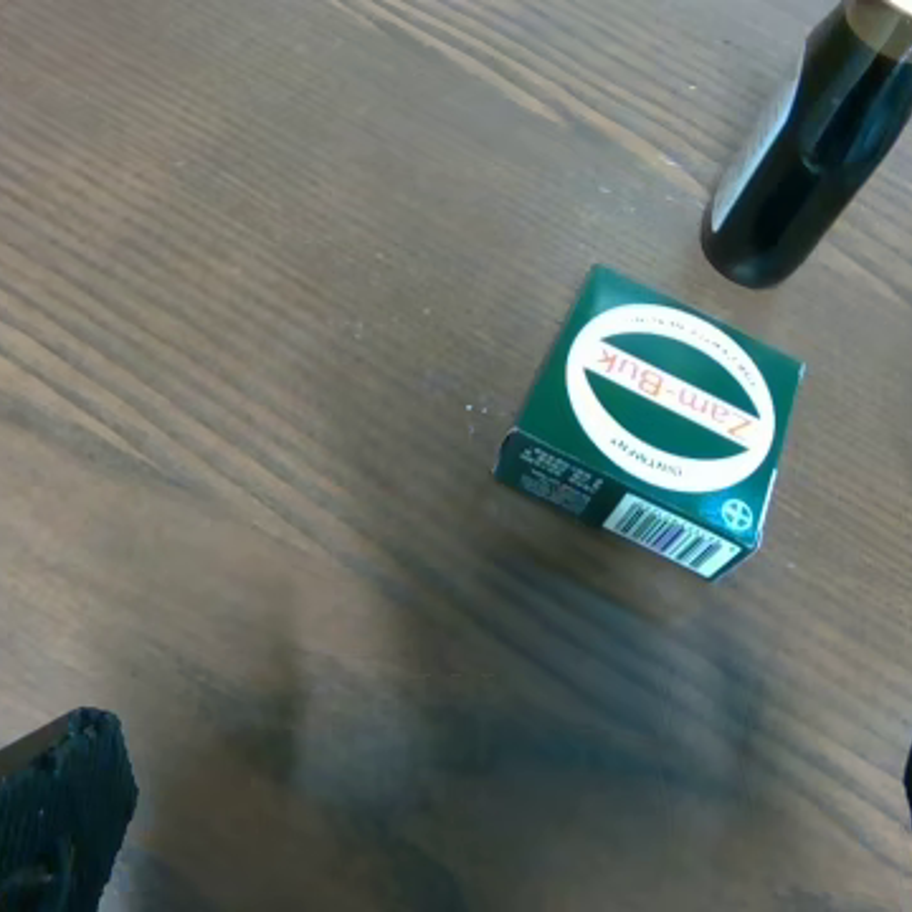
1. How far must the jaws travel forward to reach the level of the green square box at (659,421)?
The green square box at (659,421) is 11.5 cm ahead.
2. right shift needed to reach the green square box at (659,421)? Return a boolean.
True
